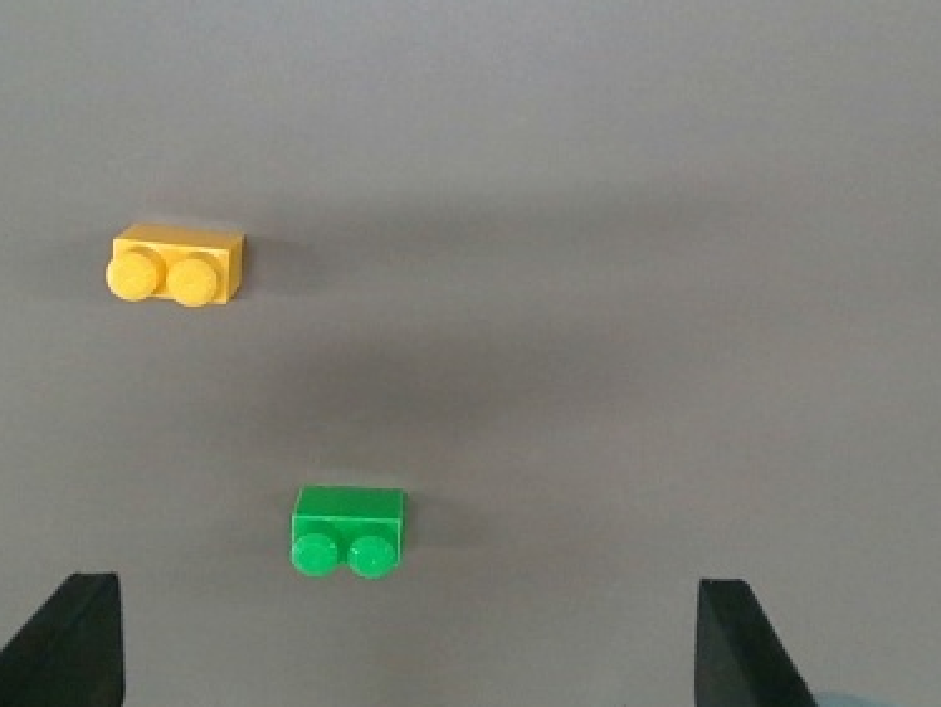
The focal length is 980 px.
Suppose the green brick at pixel (348, 524) is centered in the frame; which way should the camera turn to center the yellow block at pixel (157, 260) instead, left or right?

left

If the green brick at pixel (348, 524) and the yellow block at pixel (157, 260) exchange spots in this image, where does the green brick at pixel (348, 524) sit relative to the yellow block at pixel (157, 260), right or left?

left

